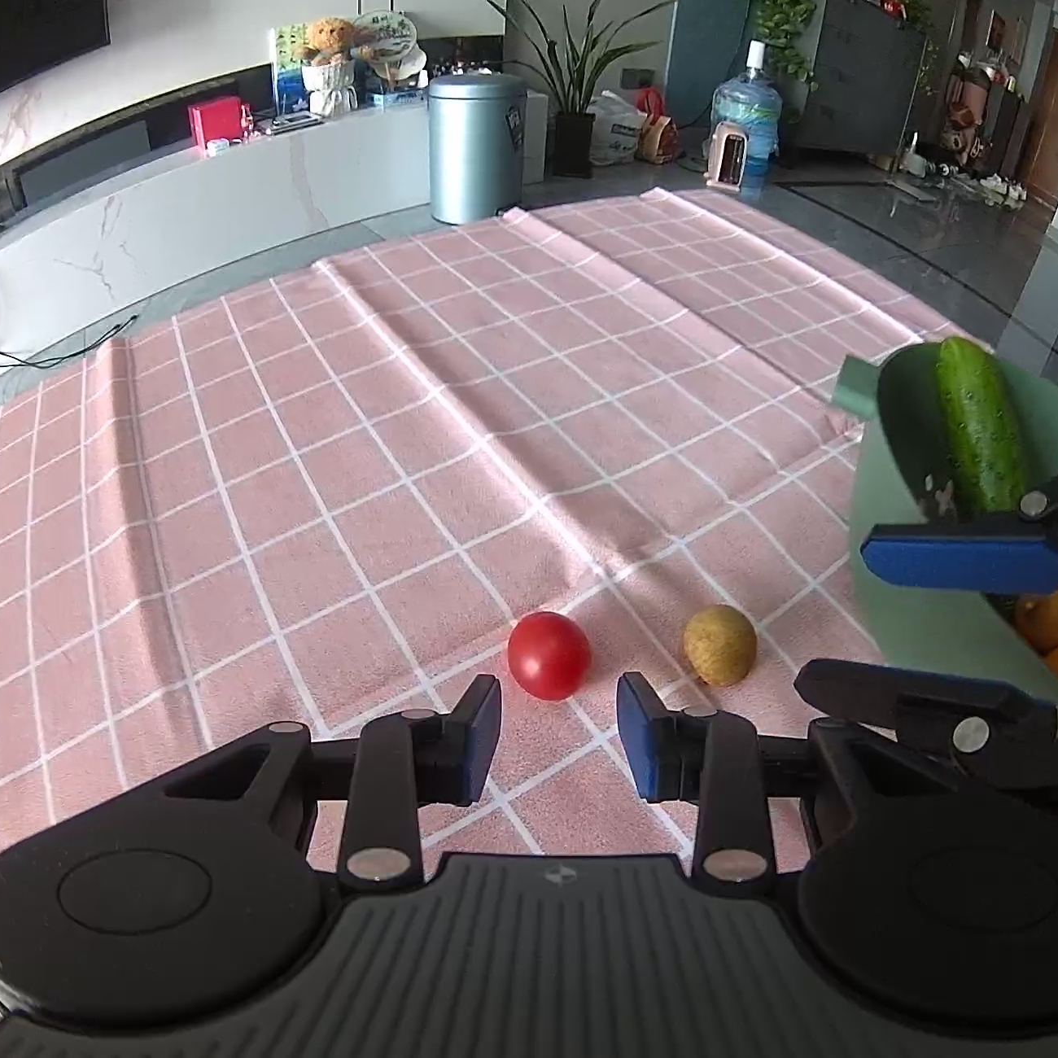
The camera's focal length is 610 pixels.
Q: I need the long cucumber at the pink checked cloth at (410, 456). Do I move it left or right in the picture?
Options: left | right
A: left
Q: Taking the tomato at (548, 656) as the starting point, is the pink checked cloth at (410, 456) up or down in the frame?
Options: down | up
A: up
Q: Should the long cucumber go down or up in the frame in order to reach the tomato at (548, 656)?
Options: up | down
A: down
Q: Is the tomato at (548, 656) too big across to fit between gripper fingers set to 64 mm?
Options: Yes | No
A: No
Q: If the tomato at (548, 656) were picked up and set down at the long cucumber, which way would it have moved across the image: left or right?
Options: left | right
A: right
